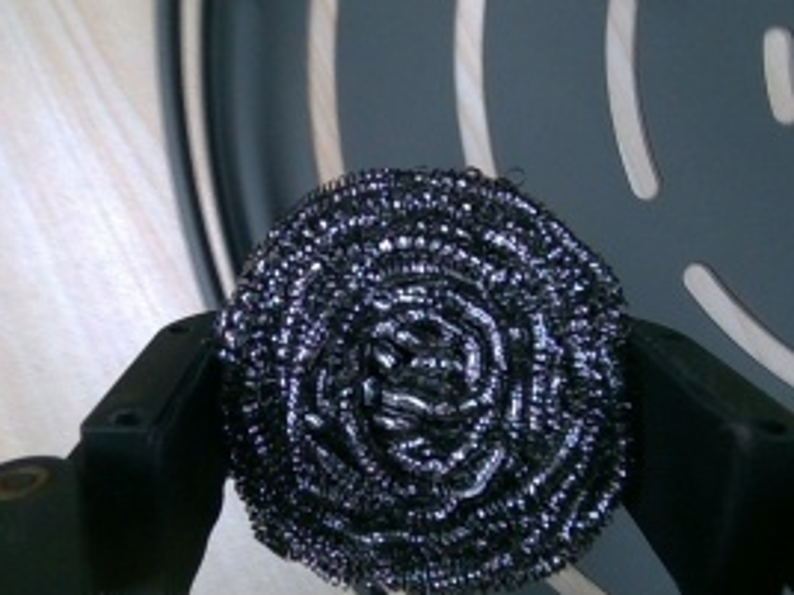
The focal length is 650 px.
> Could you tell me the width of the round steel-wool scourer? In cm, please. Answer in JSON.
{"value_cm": 5.0}
